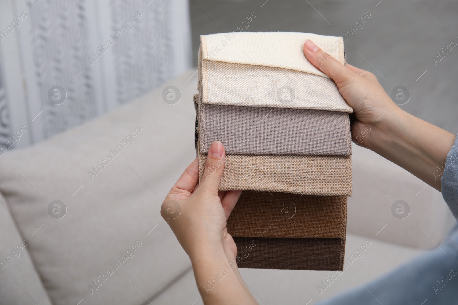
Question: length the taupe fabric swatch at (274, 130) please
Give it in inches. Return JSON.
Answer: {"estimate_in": 6.1}

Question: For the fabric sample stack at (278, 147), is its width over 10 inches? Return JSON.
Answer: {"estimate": false}

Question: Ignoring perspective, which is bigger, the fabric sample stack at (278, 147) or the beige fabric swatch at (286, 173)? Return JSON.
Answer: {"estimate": "fabric sample stack"}

